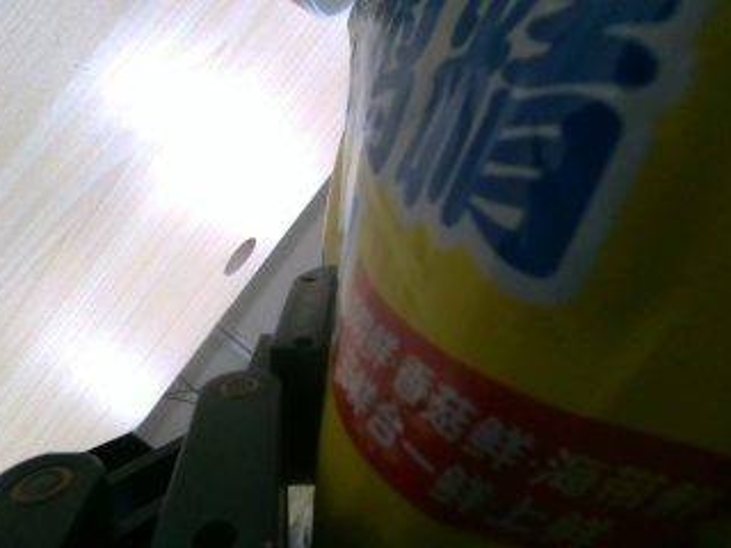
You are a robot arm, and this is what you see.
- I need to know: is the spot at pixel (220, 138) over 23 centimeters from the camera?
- Yes.
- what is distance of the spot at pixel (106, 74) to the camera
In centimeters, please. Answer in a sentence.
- The z-distance from the camera to the spot at pixel (106, 74) is 21.1 centimeters.
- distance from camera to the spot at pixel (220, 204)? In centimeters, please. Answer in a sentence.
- The camera sees the spot at pixel (220, 204) at a depth of 34.2 centimeters.
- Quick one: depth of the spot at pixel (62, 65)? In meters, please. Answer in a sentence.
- The z-distance from the camera to the spot at pixel (62, 65) is 0.194 meters.
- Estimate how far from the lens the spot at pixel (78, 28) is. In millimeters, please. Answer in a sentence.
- The spot at pixel (78, 28) appears at a camera distance of 192 millimeters.
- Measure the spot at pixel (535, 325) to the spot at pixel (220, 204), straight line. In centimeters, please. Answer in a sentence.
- The Euclidean distance from the spot at pixel (535, 325) to the spot at pixel (220, 204) measures 31.9 centimeters.
